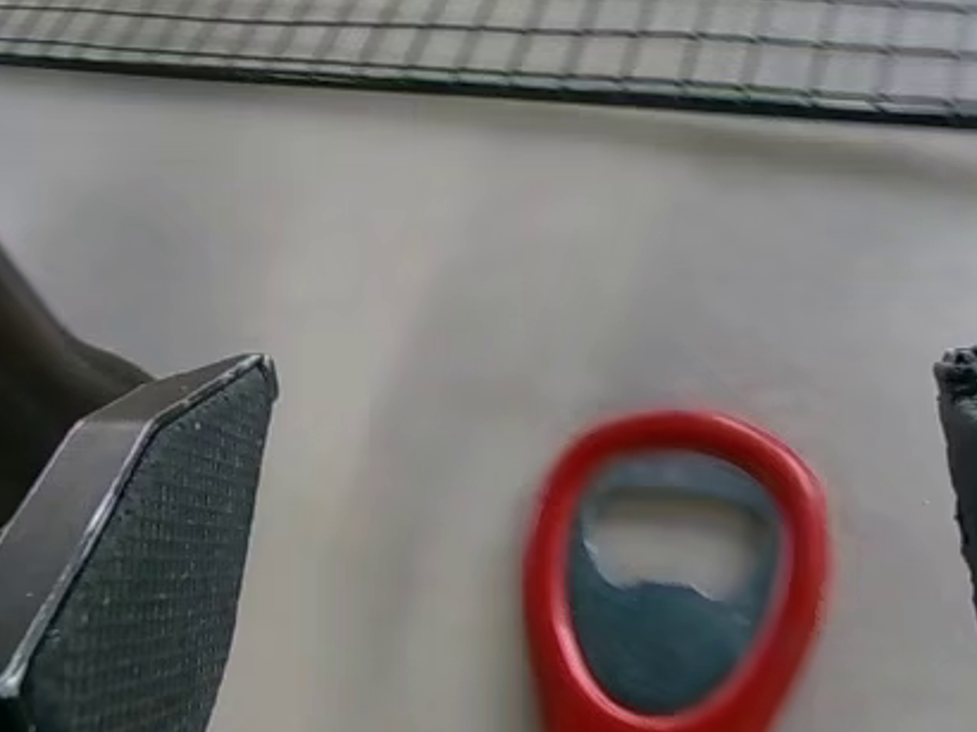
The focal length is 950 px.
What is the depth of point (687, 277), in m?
0.178
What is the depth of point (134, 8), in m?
0.264
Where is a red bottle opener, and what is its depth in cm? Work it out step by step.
Location: (661, 678)
Edges: (530, 639), (811, 639)
Size in pixels = 811 - 530 = 281 px
Real size ~ 4.3 cm
Depth = focal length * real size / size in pixels = 950 * 4.3 / 281 = 14.5 cm
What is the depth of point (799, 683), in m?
0.138
